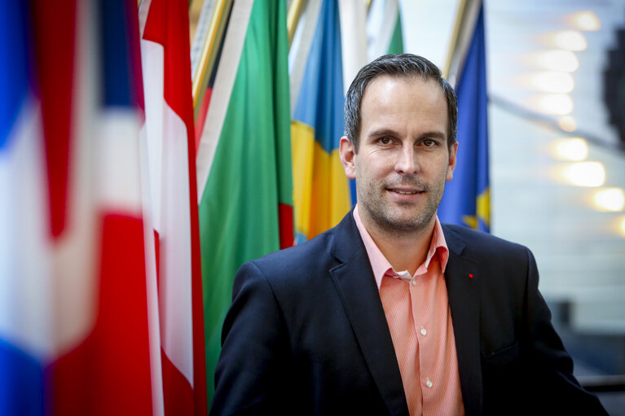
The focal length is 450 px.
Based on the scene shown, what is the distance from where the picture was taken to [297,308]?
116 cm

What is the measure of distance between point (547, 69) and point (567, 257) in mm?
1164

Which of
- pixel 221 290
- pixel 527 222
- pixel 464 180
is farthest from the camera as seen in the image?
pixel 527 222

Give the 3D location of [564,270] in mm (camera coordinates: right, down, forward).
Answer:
(1516, 378, 2691)

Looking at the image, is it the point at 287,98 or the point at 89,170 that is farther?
the point at 287,98

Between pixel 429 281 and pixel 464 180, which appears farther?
pixel 464 180

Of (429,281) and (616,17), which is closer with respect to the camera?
(429,281)

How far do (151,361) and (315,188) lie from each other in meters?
1.05

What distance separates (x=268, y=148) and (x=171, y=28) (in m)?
0.54

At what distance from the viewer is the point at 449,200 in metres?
2.31

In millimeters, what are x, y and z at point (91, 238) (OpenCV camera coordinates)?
(-591, 81, 1197)

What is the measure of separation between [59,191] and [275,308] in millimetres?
624

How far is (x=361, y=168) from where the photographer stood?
4.20 ft

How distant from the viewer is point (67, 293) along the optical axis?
115cm

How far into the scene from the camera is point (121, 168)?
1.24m

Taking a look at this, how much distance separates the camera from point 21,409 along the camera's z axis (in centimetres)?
109

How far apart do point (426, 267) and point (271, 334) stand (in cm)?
48

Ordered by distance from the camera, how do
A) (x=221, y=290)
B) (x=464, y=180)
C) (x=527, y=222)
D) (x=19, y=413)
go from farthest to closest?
(x=527, y=222) > (x=464, y=180) > (x=221, y=290) > (x=19, y=413)

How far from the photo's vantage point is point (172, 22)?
1496 mm

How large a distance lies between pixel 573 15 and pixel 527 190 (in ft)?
3.70

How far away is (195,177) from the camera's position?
60.1 inches

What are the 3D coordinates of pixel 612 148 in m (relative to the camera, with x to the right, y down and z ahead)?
(1.84, -0.36, 2.74)

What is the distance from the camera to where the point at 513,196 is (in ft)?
8.95
